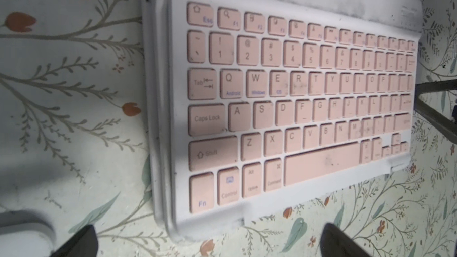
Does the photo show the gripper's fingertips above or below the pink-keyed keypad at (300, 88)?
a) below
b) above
a)
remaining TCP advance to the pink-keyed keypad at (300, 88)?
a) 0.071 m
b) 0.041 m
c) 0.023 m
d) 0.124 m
a)
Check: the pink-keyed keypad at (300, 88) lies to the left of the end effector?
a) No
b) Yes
a)
